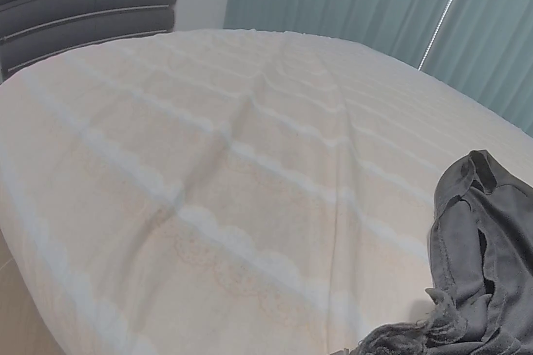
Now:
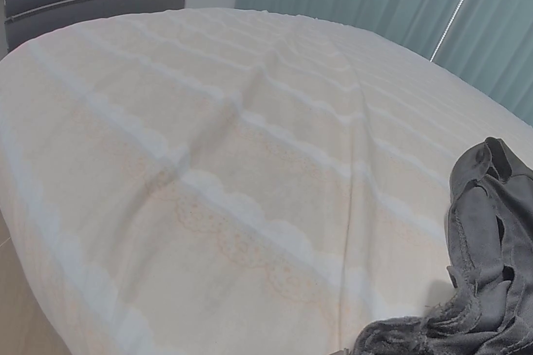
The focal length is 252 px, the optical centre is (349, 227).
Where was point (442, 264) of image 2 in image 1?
[423, 283]
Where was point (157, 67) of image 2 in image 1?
[149, 98]
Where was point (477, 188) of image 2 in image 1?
[460, 203]
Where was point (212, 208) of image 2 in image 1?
[207, 242]
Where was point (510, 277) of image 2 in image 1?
[491, 290]
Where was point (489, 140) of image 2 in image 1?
[473, 153]
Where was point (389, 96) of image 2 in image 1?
[375, 114]
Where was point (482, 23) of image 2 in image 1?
[468, 29]
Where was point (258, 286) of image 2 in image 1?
[252, 313]
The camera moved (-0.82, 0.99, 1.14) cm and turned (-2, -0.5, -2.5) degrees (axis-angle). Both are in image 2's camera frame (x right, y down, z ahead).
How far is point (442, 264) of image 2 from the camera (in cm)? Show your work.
In image 1: (423, 283)
Lens distortion: small
Without the rotation = (423, 283) rotated by (2, 0.5, 2.5) degrees = (423, 277)
Shift in x = 423 − 442 = -19 px
Pixels from centre = 423 − 349 = 74 px
Depth = (focal length × move right − pixels from centre × move ahead) ÷ shift = (252 × (-0.82) − 74 × 1.14) ÷ (-19) = (-206.64 − 84.36) ÷ (-19) = -291 ÷ (-19) = 15.3 cm
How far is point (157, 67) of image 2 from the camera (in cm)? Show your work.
In image 1: (149, 98)
Lens distortion: too large to triangulate
Depth ≈ 18.4 cm
